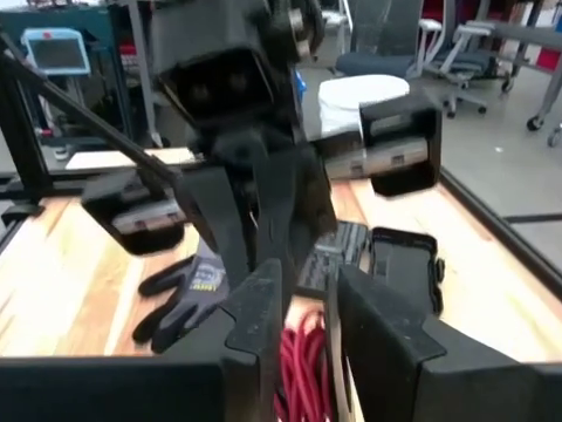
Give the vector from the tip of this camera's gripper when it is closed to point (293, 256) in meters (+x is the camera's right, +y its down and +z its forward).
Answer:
(-0.004, 0.001, 0.056)

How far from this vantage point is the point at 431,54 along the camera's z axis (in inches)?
123.96

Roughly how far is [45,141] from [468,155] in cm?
279.4

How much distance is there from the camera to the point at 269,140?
0.596ft

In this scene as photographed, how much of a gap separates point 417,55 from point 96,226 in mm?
2715

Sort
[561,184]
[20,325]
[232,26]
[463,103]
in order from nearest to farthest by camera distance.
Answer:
[232,26] → [20,325] → [561,184] → [463,103]

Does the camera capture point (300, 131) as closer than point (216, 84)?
No

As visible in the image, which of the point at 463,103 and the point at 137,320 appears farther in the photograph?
the point at 463,103

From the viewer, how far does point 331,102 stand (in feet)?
5.780

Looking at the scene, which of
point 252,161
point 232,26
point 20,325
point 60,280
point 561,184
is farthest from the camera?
point 561,184

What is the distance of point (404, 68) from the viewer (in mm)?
2547

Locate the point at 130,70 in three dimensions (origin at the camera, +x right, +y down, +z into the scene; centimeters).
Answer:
(-105.3, -97.9, 262.9)

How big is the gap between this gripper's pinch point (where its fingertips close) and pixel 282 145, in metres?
0.092

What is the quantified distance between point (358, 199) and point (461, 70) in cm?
331.8

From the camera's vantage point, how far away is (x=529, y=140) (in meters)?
2.946

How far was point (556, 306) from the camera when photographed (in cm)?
45.9

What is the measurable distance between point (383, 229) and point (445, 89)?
3559mm

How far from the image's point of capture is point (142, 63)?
2.273 metres

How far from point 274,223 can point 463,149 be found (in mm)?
2981

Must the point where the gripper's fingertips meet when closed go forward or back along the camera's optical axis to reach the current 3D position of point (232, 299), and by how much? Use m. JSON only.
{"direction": "back", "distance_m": 0.031}

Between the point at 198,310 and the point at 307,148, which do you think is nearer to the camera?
the point at 307,148

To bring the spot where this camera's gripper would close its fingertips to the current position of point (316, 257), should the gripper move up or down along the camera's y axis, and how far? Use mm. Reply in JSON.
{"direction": "down", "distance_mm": 42}

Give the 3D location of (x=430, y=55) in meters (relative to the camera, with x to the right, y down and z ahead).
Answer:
(1.238, -1.287, 3.148)

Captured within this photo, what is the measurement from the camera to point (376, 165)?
0.613 feet

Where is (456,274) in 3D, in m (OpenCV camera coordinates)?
(0.232, 0.085, 0.504)

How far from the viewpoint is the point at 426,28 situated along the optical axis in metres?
2.575

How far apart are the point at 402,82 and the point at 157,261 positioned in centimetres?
172.2
